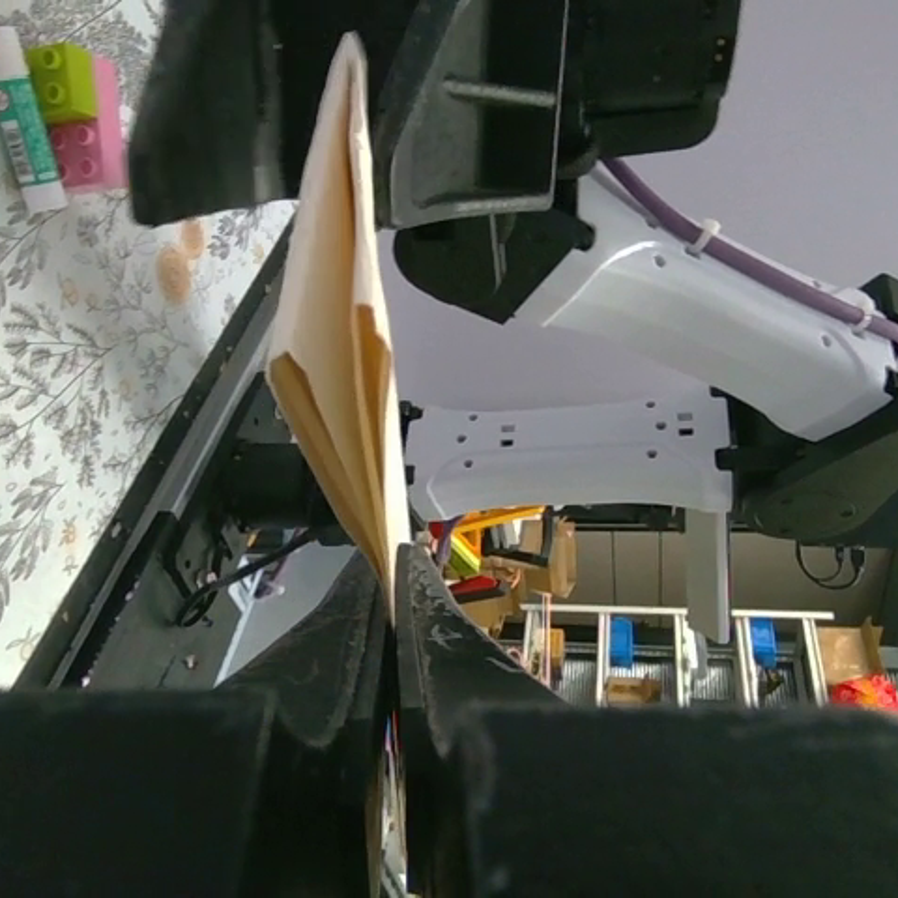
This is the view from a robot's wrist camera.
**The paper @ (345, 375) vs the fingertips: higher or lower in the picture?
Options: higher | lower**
higher

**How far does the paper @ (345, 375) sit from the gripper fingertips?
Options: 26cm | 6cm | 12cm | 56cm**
6cm

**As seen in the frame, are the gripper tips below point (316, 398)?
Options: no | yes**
yes

